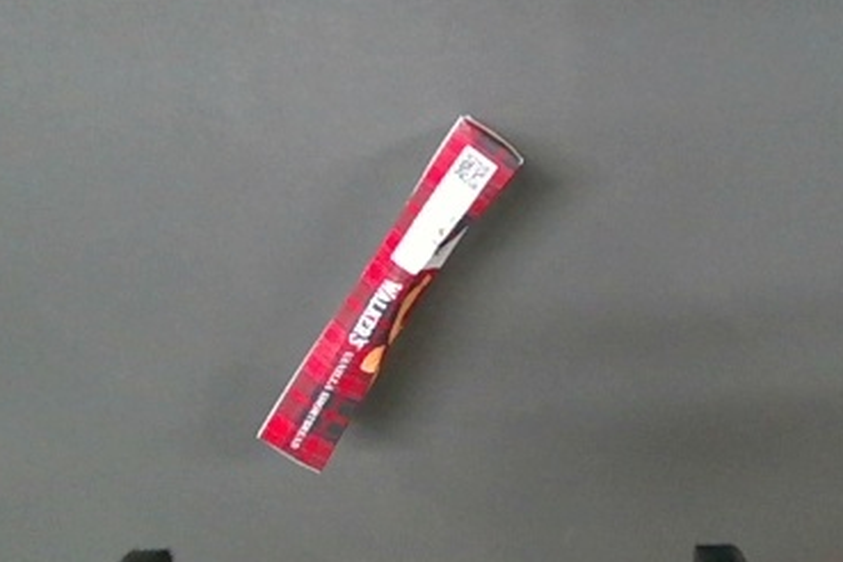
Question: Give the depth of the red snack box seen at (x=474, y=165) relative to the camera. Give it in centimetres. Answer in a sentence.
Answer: I'd say 47.9 cm.

